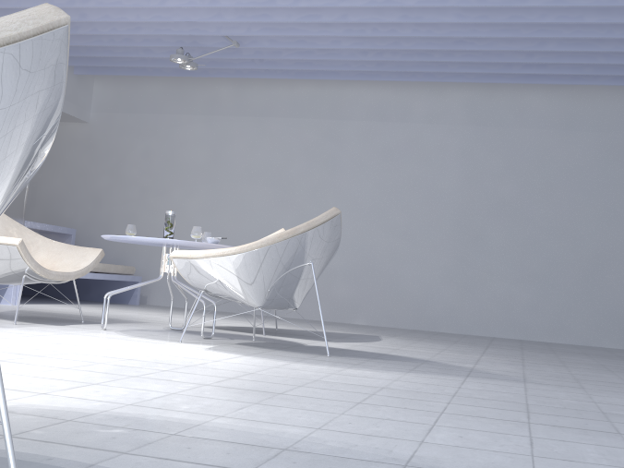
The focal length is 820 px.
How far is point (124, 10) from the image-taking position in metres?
6.94

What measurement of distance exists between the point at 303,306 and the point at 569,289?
268 centimetres

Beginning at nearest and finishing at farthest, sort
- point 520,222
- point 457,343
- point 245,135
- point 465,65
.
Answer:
1. point 457,343
2. point 465,65
3. point 520,222
4. point 245,135

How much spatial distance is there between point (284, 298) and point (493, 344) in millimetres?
2912

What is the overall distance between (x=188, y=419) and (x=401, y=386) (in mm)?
1266

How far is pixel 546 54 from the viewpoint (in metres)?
7.09

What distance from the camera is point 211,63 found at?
8.23 m

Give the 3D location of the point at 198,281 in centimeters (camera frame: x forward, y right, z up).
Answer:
(423, -59, -24)

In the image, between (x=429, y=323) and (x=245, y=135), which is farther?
(x=245, y=135)

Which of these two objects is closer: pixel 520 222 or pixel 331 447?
pixel 331 447

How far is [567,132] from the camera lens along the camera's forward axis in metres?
8.11

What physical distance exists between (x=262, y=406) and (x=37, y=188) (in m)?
7.91

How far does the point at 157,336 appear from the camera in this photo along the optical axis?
14.8 ft

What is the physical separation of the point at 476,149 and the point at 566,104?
978 mm

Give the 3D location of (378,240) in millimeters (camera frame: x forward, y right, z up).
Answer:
(8479, 694, -66)

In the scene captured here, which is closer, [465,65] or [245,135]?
[465,65]

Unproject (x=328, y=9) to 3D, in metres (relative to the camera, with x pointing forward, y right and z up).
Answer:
(6.50, 0.13, 1.79)

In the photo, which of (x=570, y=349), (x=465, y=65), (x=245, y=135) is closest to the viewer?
(x=570, y=349)

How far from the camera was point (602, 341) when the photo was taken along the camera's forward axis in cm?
787

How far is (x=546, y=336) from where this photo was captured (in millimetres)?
7996

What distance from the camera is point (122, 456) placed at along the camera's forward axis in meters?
1.52

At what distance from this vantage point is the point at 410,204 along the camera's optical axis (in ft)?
27.6

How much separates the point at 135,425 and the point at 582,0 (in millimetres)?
4926
